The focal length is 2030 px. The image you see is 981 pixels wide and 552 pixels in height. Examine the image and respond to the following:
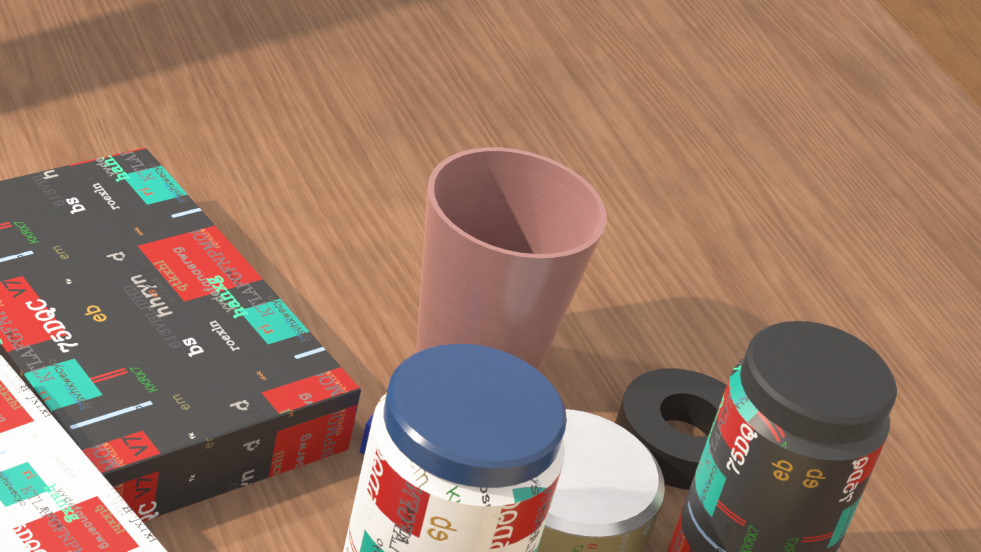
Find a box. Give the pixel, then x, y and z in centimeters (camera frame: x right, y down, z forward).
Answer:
[158, 337], at (-15.6, 2.9, 95.6)

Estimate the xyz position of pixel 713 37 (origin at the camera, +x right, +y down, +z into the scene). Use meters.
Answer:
(0.151, -0.161, 1.369)

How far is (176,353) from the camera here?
949 mm

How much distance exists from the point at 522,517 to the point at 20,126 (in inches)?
17.77

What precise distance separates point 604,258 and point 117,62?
313 millimetres

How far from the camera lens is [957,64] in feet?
9.890

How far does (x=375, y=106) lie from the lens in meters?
1.221

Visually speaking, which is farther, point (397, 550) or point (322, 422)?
point (322, 422)

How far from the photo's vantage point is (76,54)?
1.201 meters

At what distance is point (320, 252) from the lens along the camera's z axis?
3.604 feet

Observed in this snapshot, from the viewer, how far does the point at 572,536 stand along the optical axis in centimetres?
92.3

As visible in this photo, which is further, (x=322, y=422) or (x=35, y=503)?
(x=322, y=422)

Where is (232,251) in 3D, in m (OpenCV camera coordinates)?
(-0.129, -0.012, 1.017)

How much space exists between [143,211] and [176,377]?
126 mm

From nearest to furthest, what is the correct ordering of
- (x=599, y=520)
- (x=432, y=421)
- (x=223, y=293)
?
(x=432, y=421) → (x=599, y=520) → (x=223, y=293)

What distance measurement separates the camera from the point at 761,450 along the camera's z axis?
863 mm

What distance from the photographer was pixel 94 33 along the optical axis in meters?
1.222

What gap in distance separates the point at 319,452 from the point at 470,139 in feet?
1.000
